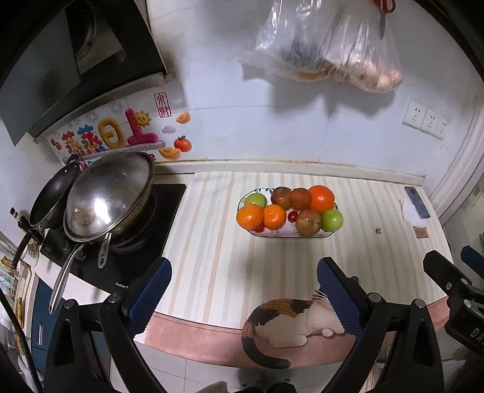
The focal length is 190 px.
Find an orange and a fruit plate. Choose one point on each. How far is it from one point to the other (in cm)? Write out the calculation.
Orange: pixel (251, 214), depth ~ 42.0 cm
Fruit plate: pixel (288, 231), depth ~ 45.7 cm
Gap across the image ~ 10.6 cm
Depth gap = 45.7 - 42.0 = 3.7 cm
Total distance = sqrt(gap across the image**2 + depth gap**2) = sqrt(10.6**2 + 3.7**2) = 11.2 cm
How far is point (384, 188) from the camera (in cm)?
53.8
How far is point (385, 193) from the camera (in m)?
0.52
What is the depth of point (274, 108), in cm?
44.3
